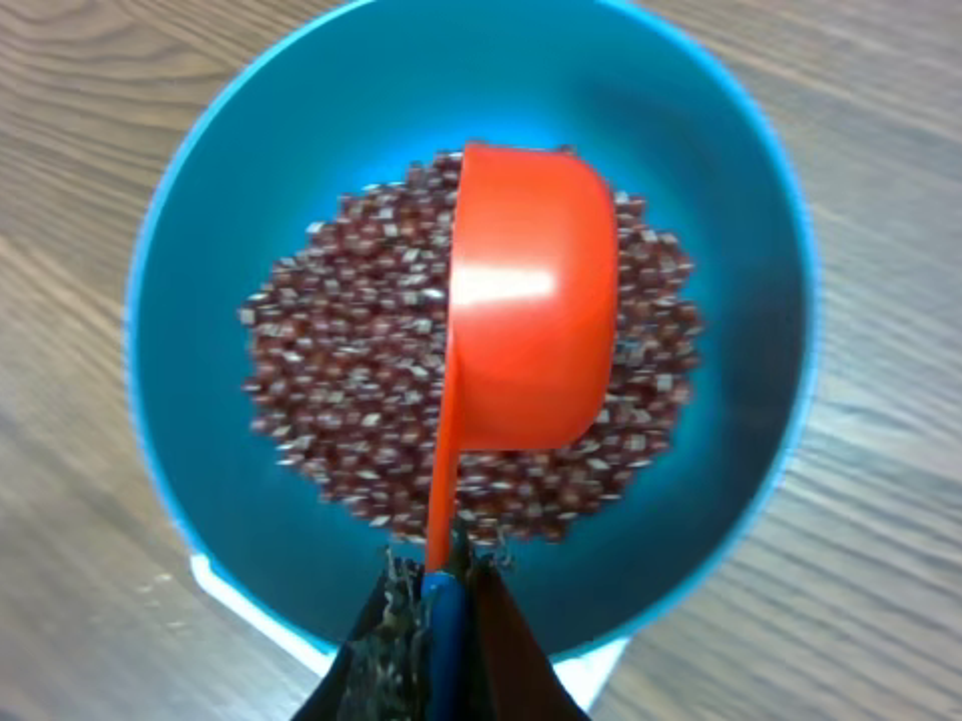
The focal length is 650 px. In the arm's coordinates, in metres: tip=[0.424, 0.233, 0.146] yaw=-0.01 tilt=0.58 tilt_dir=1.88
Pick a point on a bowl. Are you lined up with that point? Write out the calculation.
Bowl: pixel (405, 79)
Where the gripper would land: (530, 516)
Error right in the picture ~ -0.033 m
Error up in the picture ~ 0.127 m
Picture right, in the arm's axes = (cos(yaw), sin(yaw)) = (cos(-0.01), sin(-0.01)) = (1.000, -0.010)
Picture up, in the arm's axes = (-sin(yaw), cos(yaw)) = (0.010, 1.000)
Move = error right * picture right + error up * picture up = -0.033 * (1.000, -0.010) + 0.127 * (0.010, 1.000) = (-0.032, 0.127) m
New position = tip + move = (0.424, 0.233) + (-0.032, 0.127) = (0.392, 0.360) m
Length of the move = sqrt((-0.032)**2 + 0.127**2) = 0.131 m
Lined up (within 0.02 m)? 0.131 >= 0.02, so no
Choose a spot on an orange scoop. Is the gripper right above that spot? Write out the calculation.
Orange scoop: pixel (534, 233)
Where the gripper would land: (530, 516)
Error right in the picture ~ 0.010 m
Error up in the picture ~ 0.057 m
Picture right, in the arm's axes = (cos(yaw), sin(yaw)) = (cos(-0.01), sin(-0.01)) = (1.000, -0.010)
Picture up, in the arm's axes = (-sin(yaw), cos(yaw)) = (0.010, 1.000)
Move = error right * picture right + error up * picture up = 0.010 * (1.000, -0.010) + 0.057 * (0.010, 1.000) = (0.011, 0.057) m
New position = tip + move = (0.424, 0.233) + (0.011, 0.057) = (0.435, 0.290) m
Length of the move = sqrt(0.011**2 + 0.057**2) = 0.058 m
Lined up (within 0.02 m)? 0.058 >= 0.02, so no
